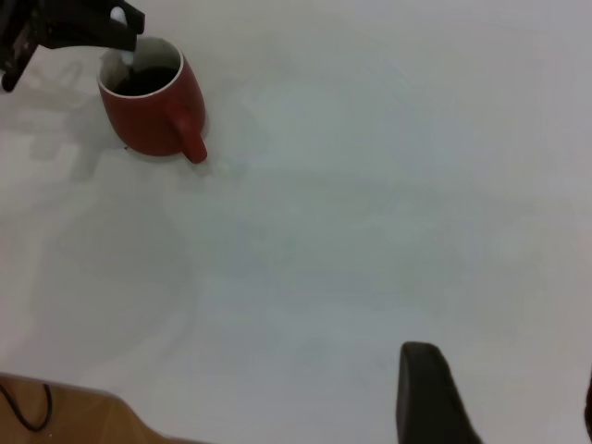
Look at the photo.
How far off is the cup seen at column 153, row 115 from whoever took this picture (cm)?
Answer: about 53.6 cm
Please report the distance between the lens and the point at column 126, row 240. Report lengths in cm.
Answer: about 54.4 cm
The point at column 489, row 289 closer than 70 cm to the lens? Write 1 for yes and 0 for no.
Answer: 1
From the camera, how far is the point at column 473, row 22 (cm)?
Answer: about 68.0 cm
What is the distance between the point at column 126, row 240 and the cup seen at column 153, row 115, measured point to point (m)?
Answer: about 0.123 m
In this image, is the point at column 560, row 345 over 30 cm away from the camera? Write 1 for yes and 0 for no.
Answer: 1
